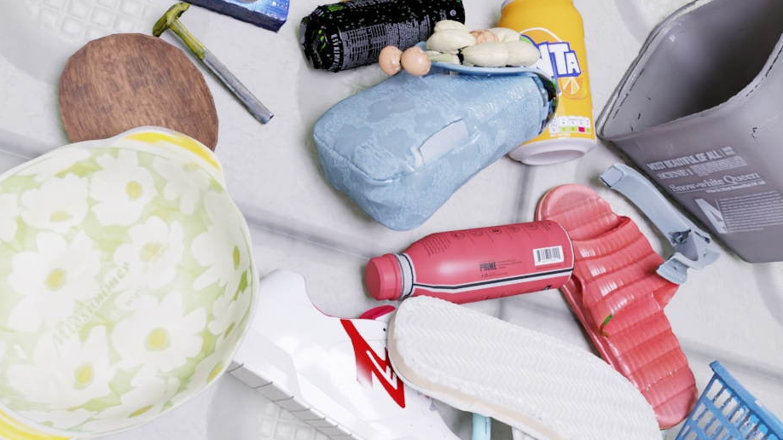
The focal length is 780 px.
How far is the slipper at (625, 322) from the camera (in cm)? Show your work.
Edge pixels: (552, 187), (687, 415)
Real span parallel to the image plane ≈ 24.3 cm
Span in the image = √((687 - 552)² + (415 - 187)²) = 265 px
Distance from the camera = focal length · real span / span in the image = 780 · 24.3 / 265 = 71.5 cm
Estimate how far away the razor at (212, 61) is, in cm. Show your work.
Edge pixels: (157, 20), (273, 116)
Real span parallel to the image plane ≈ 11.4 cm
Span in the image = √((273 - 157)² + (116 - 20)²) = 151 px
Distance from the camera = focal length · real span / span in the image = 780 · 11.4 / 151 = 58.9 cm
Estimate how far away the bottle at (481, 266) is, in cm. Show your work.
Edge pixels: (364, 278), (573, 253)
Real span parallel to the image plane ≈ 17.6 cm
Span in the image = √((573 - 364)² + (278 - 253)²) = 210 px
Distance from the camera = focal length · real span / span in the image = 780 · 17.6 / 210 = 65.4 cm
